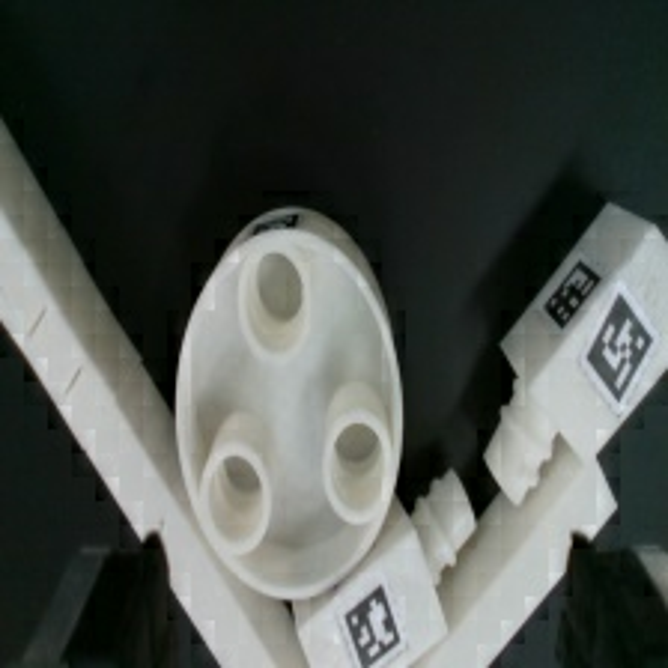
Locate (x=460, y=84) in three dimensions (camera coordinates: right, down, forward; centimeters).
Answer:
(5.6, -6.3, 21.6)

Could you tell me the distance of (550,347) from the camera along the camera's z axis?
0.205 metres

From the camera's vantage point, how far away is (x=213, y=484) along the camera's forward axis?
22.0 cm

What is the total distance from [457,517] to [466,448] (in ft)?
0.082

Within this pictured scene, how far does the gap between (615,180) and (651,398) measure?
69 mm

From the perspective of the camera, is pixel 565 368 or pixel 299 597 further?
pixel 299 597

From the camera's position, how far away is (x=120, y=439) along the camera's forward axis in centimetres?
21.0

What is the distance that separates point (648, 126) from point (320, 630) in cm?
20.3

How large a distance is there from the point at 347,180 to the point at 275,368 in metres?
0.061

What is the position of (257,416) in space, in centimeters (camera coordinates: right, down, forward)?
(-4.0, 2.4, 23.1)

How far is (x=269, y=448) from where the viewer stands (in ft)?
0.745

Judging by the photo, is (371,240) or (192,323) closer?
(192,323)

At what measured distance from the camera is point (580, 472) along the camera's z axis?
21.4cm

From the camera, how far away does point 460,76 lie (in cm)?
21.6

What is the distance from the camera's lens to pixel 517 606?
22.4cm

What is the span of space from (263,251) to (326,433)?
0.183ft

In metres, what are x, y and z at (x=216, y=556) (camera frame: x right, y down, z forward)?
(-0.058, 0.061, 0.224)

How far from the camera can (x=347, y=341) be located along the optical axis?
0.225 metres

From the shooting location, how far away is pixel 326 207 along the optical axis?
0.739ft

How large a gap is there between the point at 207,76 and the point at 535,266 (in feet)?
0.537

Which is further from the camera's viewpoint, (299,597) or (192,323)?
(299,597)
